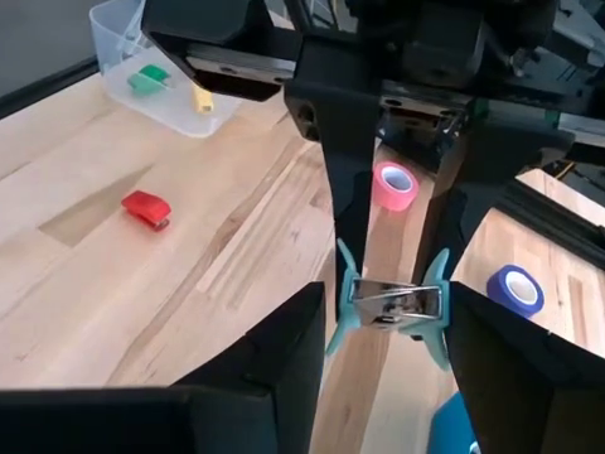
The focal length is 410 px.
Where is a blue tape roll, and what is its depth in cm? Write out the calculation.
Position in the image: (512, 288)
Endpoints: (496, 272), (535, 311)
Size in pixels = √((535 - 496)² + (311 - 272)²) = 55 px
Actual size ≈ 6.0 cm
Depth = focal length × actual size / size in pixels = 410 × 6.0 / 55 = 44.7 cm
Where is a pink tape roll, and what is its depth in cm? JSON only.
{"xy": [395, 191], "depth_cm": 48.3}
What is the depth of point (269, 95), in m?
0.172
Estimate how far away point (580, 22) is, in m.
1.027
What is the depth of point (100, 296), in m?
0.304
